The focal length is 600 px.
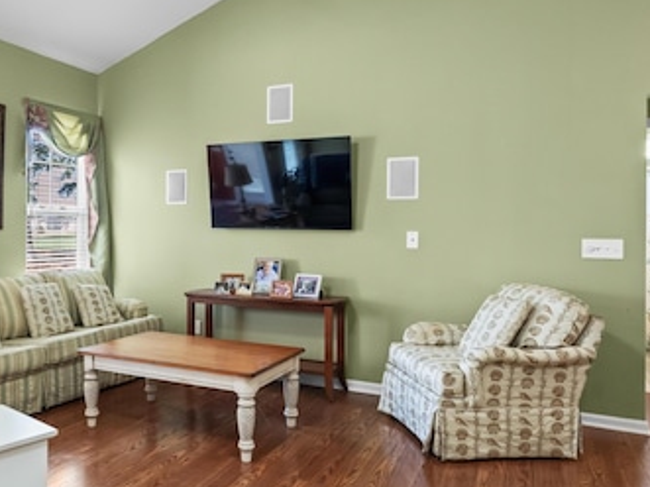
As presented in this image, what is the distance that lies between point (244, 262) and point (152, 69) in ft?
6.30

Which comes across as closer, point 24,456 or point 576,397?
point 24,456

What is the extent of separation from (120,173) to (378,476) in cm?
355

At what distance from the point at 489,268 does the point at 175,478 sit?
2.51 m

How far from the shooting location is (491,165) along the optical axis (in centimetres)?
431

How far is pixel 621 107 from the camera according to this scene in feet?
13.3

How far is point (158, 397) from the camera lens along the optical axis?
4166 millimetres

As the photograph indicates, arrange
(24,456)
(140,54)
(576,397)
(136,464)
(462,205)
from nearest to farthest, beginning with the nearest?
1. (24,456)
2. (136,464)
3. (576,397)
4. (462,205)
5. (140,54)

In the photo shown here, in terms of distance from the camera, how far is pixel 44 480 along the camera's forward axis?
179 centimetres

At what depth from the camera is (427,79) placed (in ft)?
14.5

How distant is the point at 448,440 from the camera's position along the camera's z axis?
3361 millimetres

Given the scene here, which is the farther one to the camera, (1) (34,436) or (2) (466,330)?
(2) (466,330)

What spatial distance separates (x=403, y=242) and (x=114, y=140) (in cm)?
277

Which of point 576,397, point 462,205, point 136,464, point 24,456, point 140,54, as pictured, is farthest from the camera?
point 140,54

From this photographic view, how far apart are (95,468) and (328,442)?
1.30m

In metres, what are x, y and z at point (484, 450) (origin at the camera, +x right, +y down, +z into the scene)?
(0.80, 1.09, 3.42)

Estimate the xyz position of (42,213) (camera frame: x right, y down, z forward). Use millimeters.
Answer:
(-2490, -266, 4954)

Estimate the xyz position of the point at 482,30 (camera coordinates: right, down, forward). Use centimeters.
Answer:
(102, -145, 429)

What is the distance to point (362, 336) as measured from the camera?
4628 mm

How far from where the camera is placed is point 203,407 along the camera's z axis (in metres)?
4.02

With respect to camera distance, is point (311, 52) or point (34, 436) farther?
point (311, 52)

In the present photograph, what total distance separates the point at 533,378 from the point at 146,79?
12.6 ft

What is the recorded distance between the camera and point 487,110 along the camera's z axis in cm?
430
